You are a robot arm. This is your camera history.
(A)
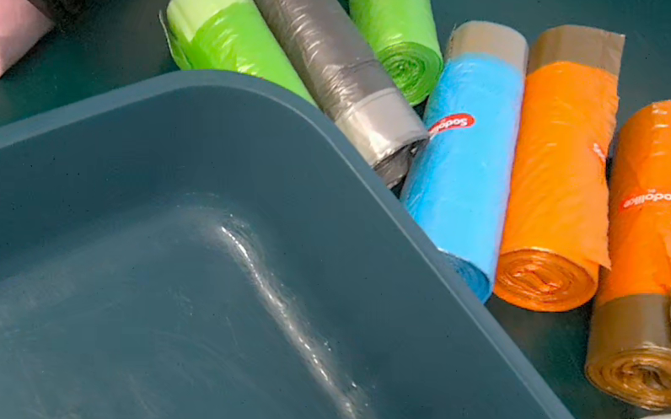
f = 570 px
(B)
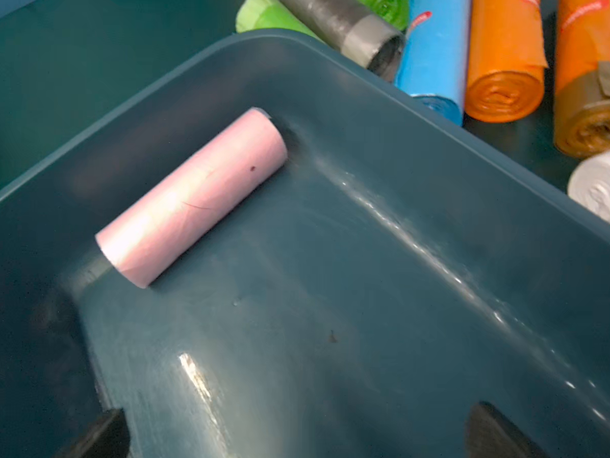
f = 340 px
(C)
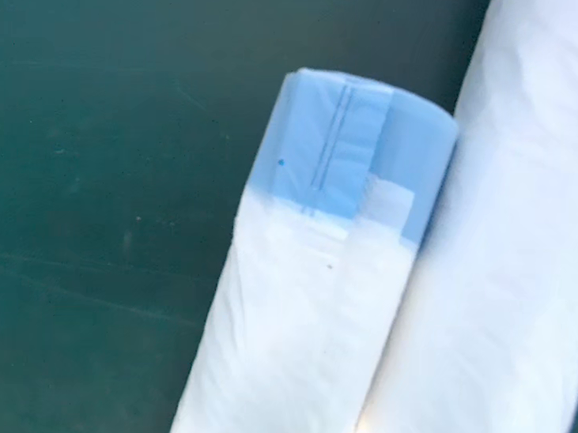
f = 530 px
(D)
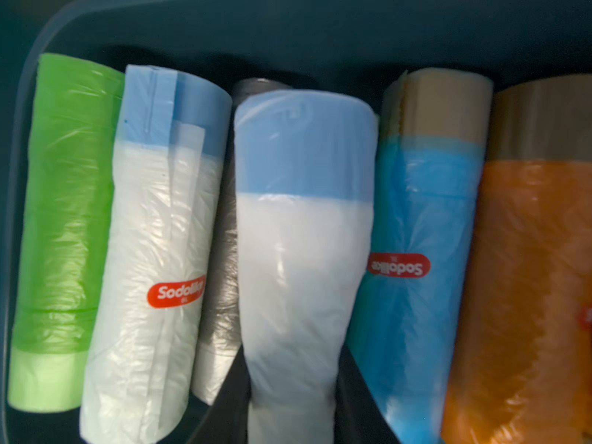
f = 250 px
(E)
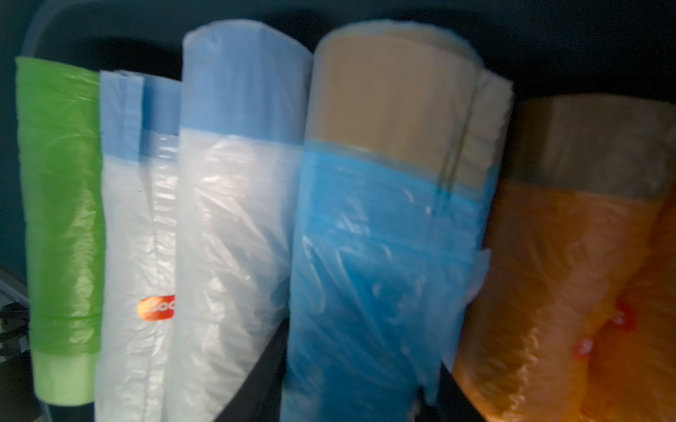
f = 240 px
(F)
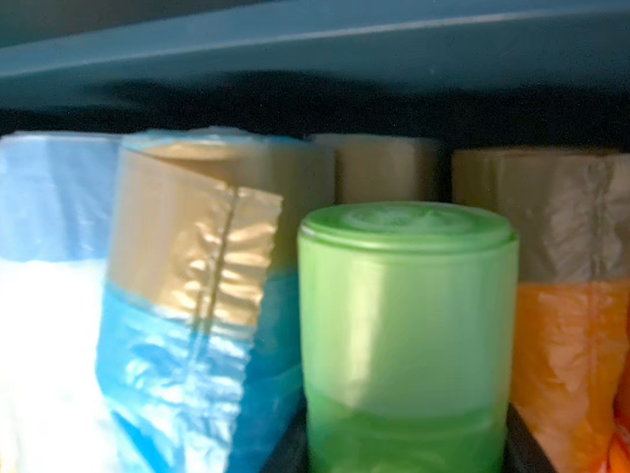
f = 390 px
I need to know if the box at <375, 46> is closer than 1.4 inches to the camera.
No.

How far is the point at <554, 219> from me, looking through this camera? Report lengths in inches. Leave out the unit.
3.2

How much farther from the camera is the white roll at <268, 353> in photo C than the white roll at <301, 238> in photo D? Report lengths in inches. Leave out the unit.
1.9

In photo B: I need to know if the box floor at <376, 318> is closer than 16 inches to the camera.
Yes.

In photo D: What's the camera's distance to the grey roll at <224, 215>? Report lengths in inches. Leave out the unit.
4.8

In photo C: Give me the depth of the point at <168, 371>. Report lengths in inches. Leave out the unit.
6.1

